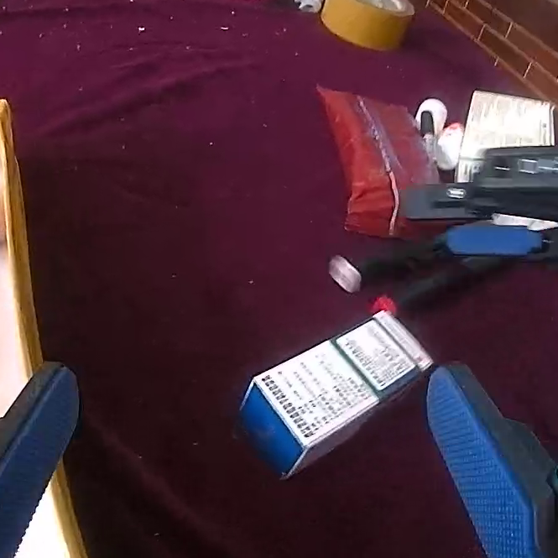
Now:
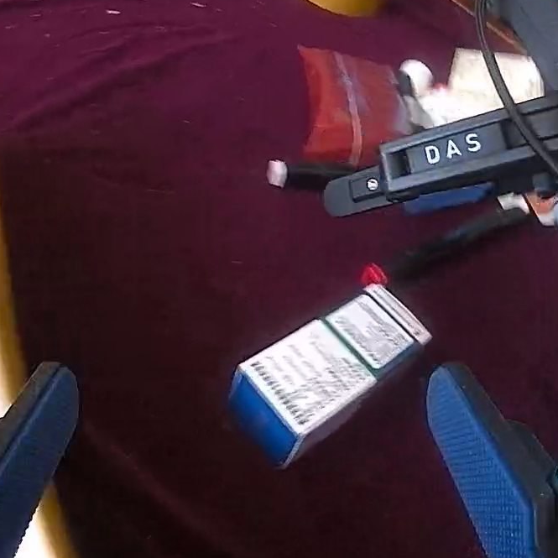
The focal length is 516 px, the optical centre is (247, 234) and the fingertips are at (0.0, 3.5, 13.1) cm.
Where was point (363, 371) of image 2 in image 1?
[367, 392]
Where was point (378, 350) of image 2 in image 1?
[382, 373]
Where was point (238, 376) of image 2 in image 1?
[250, 389]
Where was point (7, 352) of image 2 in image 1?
[29, 352]
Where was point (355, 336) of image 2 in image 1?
[361, 358]
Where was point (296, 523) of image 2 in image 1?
[296, 529]
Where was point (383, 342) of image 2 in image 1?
[387, 366]
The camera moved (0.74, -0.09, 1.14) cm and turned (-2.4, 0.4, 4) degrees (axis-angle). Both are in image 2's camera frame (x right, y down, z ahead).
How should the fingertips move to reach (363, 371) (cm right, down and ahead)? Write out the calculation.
Same point in image 1: (367, 392)
Lens distortion: too large to triangulate
Estimated depth ≈ 18.6 cm
Right of the camera ≈ 4.4 cm
Down from the camera ≈ 5.2 cm
Offset = (right, down, depth) - fingertips = (4.4, 5.2, 18.6) - (0.0, 3.5, 13.1) = (4.4, 1.7, 5.5) cm
If I closed now, would that point be between the fingertips? no
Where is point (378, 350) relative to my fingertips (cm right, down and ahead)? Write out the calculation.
Same point in image 1: (382, 373)
Lens distortion: too large to triangulate
Estimated depth ≈ 19.5 cm
Right of the camera ≈ 5.2 cm
Down from the camera ≈ 4.6 cm
Offset = (right, down, depth) - fingertips = (5.2, 4.6, 19.5) - (0.0, 3.5, 13.1) = (5.2, 1.1, 6.4) cm
If I closed now, would that point be between the fingertips? no
